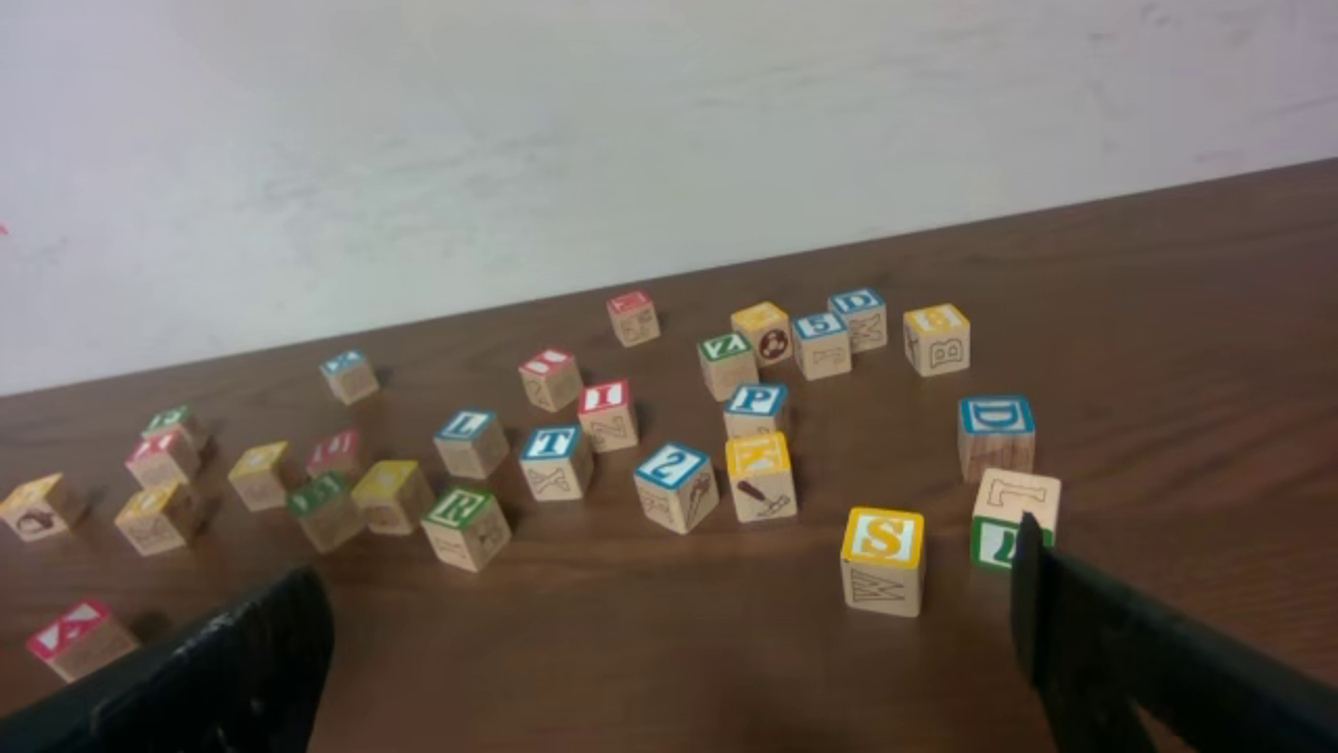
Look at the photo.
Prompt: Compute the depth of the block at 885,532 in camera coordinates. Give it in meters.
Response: 0.278 m.

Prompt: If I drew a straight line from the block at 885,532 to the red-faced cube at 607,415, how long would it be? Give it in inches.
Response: 7.1 in.

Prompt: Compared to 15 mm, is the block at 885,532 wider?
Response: Yes.

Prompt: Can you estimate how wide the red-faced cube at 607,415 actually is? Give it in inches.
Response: 1.3 in.

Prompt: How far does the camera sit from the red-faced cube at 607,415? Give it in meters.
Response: 0.402 m.

